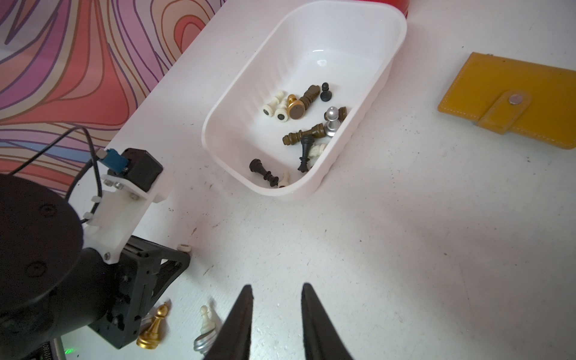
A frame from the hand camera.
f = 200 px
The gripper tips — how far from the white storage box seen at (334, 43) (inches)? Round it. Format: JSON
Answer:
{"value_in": 13}
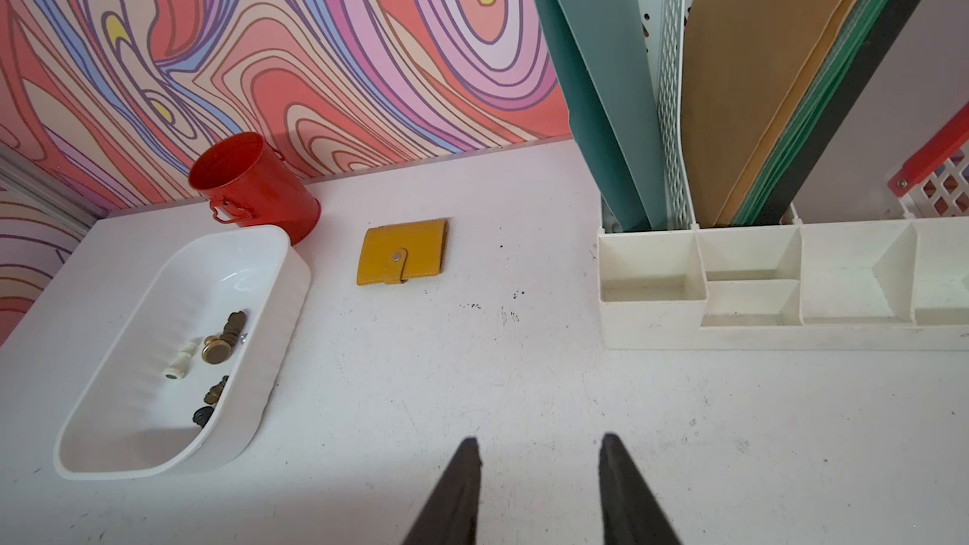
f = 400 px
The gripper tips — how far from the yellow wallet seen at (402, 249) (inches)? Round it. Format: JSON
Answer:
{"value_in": 17}
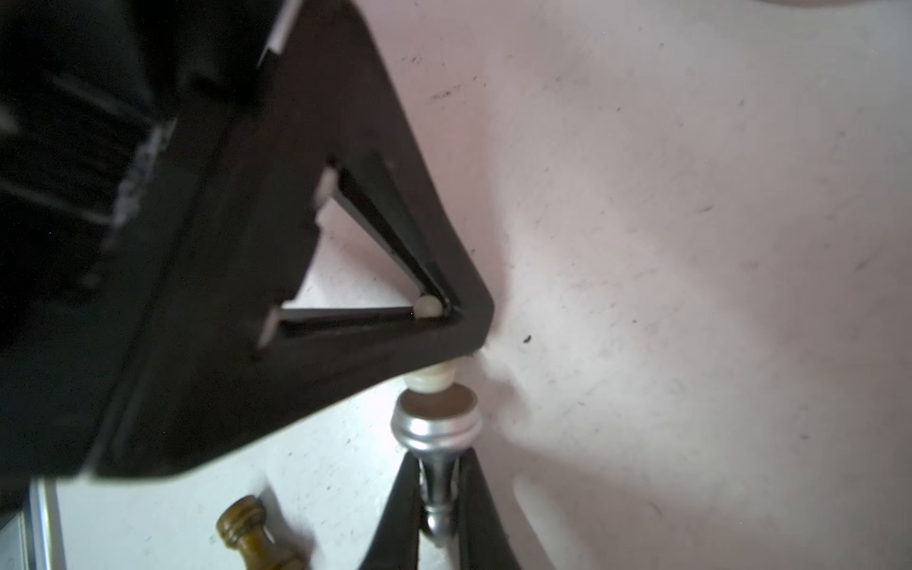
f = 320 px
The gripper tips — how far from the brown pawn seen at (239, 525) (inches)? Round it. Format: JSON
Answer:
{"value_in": 3}
